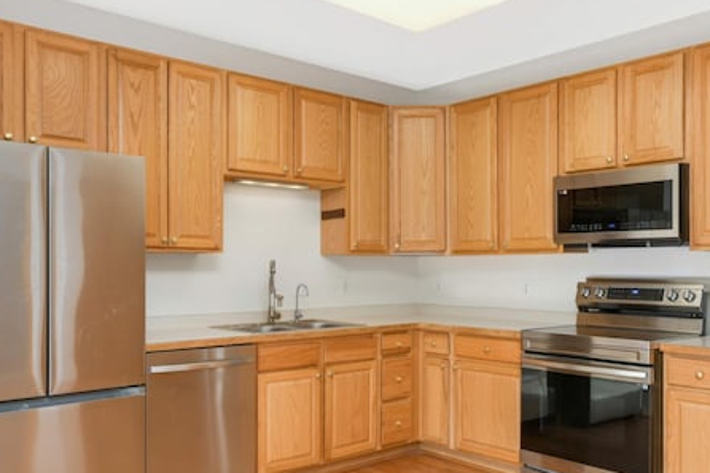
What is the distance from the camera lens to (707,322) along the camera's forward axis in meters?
3.48

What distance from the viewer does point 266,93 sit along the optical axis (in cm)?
406

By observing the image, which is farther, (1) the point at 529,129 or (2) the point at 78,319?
(1) the point at 529,129

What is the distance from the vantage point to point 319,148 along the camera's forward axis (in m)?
4.32

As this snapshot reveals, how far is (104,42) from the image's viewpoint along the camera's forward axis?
3.59m

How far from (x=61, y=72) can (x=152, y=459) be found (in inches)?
75.3

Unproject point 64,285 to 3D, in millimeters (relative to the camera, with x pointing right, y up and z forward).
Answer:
(-1185, -204, 2773)

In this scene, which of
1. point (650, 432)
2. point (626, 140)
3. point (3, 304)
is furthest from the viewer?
point (626, 140)

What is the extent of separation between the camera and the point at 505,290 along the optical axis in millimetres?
4612

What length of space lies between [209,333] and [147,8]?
174 centimetres

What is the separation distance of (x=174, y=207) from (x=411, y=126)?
184 cm

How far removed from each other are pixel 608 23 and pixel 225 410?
296 cm

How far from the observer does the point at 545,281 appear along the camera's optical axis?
4.35 m

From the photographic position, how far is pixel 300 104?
13.9 ft

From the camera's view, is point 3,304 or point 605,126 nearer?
point 3,304

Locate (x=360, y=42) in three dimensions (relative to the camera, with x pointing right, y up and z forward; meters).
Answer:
(0.04, 1.17, 4.08)

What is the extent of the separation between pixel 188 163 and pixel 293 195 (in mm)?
987

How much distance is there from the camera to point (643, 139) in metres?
3.56

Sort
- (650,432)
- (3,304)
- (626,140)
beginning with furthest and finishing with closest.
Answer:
(626,140)
(650,432)
(3,304)

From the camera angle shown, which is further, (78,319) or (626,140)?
(626,140)

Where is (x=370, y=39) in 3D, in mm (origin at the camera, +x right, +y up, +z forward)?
(93, 1172, 4023)

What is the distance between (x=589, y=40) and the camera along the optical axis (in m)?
4.01

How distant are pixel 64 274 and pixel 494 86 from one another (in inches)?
125
